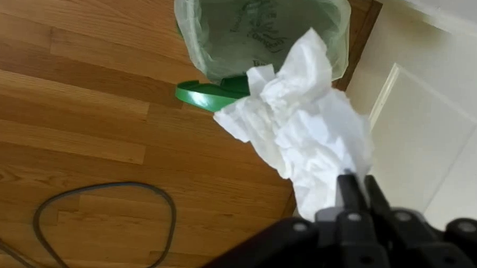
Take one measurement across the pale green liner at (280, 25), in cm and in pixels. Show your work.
Real size ≈ 28.9 cm
Edge pixels: (178, 25), (349, 25)
Size in the image = 349 - 178 = 171 px
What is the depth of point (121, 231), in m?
1.065
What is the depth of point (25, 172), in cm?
91.2
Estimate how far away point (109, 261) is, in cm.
111.2
